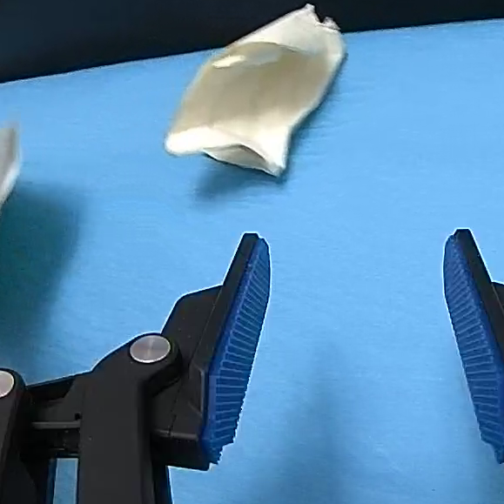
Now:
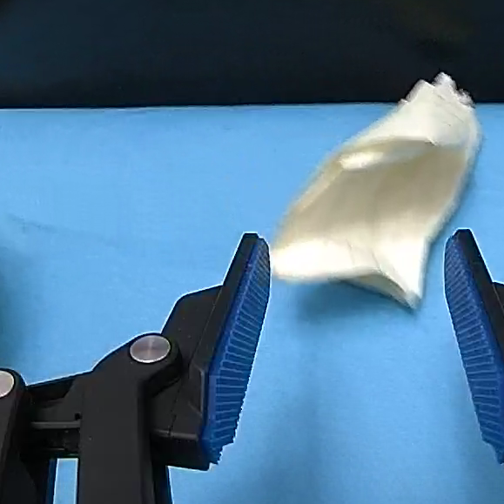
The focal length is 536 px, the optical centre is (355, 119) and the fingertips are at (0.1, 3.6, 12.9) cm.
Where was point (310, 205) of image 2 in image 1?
[194, 100]
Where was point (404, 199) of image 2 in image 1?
[275, 97]
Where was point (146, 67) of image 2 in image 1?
[99, 33]
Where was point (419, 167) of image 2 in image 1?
[285, 71]
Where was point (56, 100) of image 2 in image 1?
[32, 71]
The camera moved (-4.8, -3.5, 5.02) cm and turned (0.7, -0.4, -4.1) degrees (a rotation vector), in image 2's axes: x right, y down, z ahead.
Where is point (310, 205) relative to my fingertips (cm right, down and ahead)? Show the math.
Match in image 1: (194, 100)
Lens distortion: small
Corrected for the turn = (194, 100) rotated by (-0.7, 0.4, 4.1) degrees = (200, 95)
Parallax in x = 200 - 310 = -110 px
Pixels from centre = 200 - 355 = -155 px
Depth = (focal length * move right - pixels from centre * move ahead) / parallax = (536 * (-4.8) - (-155) * 5.02) / (-110) = (-2572.8 - (-778.1)) / (-110) = -1794.7 / (-110) = 16.3 cm
Right of the camera = (x - centre x) * depth / focal length = (310 - 355) * 16.3 / 536 = -1.4 cm
Down from the camera = (y - centre y) * depth / focal length = (205 - 119) * 16.3 / 536 = 2.6 cm
From the fingertips = (right, down, depth) - fingertips = (-1.4, 2.6, 16.3) - (0.1, 3.6, 12.9) = (-1.5, -1.0, 3.4) cm
Would the fingertips close on that exact spot? no
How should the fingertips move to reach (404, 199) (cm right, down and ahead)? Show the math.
Match in image 1: (275, 97)
Lens distortion: small
Corrected for the turn = (275, 97) rotated by (-0.7, 0.4, 4.1) degrees = (280, 98)
Parallax in x = 280 - 404 = -124 px
Pixels from centre = 280 - 355 = -75 px
Depth = (focal length * move right - pixels from centre * move ahead) / parallax = (536 * (-4.8) - (-75) * 5.02) / (-124) = (-2572.8 - (-376.5)) / (-124) = -2196.3 / (-124) = 17.7 cm
Right of the camera = (x - centre x) * depth / focal length = (404 - 355) * 17.7 / 536 = 1.6 cm
Down from the camera = (y - centre y) * depth / focal length = (199 - 119) * 17.7 / 536 = 2.6 cm
From the fingertips = (right, down, depth) - fingertips = (1.6, 2.6, 17.7) - (0.1, 3.6, 12.9) = (1.5, -1.0, 4.8) cm
Would the fingertips close on that exact spot? no
